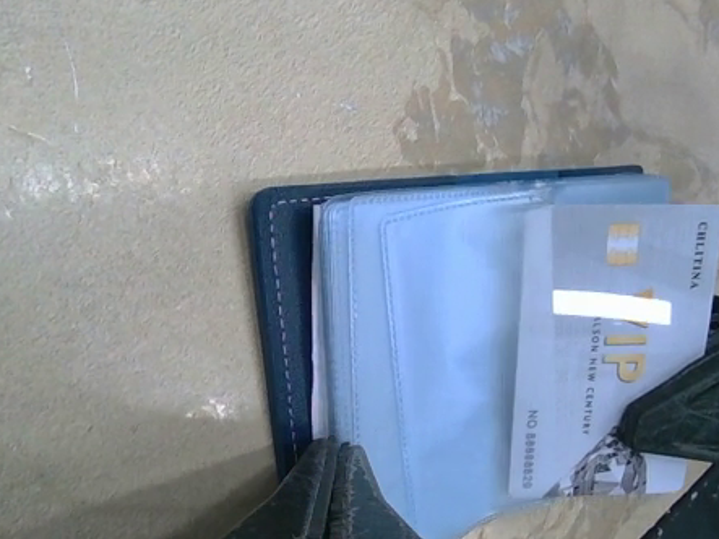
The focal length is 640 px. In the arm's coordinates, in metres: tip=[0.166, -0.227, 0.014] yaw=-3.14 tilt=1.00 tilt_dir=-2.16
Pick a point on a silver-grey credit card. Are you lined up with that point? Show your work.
Silver-grey credit card: pixel (614, 348)
Going straight down, the gripper lands at: (319, 452)
Gap right in the picture ≈ 0.075 m
Gap up in the picture ≈ 0.024 m
Picture right, in the arm's axes = (cos(yaw), sin(yaw)) = (cos(-3.14), sin(-3.14)) = (-1.000, -0.002)
Picture up, in the arm's axes = (-sin(yaw), cos(yaw)) = (0.002, -1.000)
Move = gap right · picture right + gap up · picture up = 0.075 · (-1.000, -0.002) + 0.024 · (0.002, -1.000) = (-0.075, -0.024) m
Goal = tip + move = (0.166, -0.227) + (-0.075, -0.024) = (0.091, -0.251) m
Length of the move = √((-0.075)² + (-0.024)²) = 0.079 m
Lined up (within 0.02 m)? 0.079 ≥ 0.02, so no
